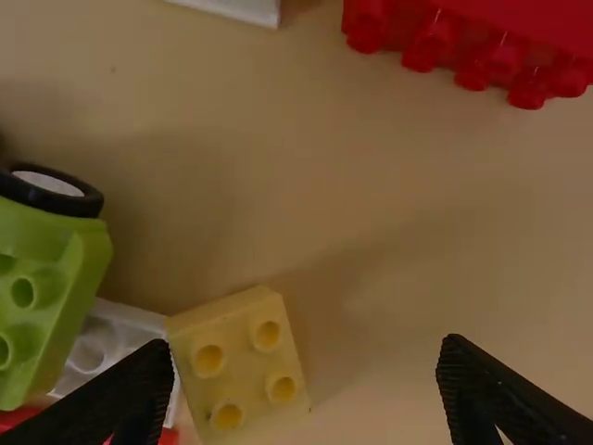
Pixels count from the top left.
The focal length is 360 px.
Operator: So is the pale yellow four-stud block @ <242, 362> left of the fingers, or right of them? Use a full sentence.
Robot: To bring the tool in line with the pale yellow four-stud block @ <242, 362>, nudge it left.
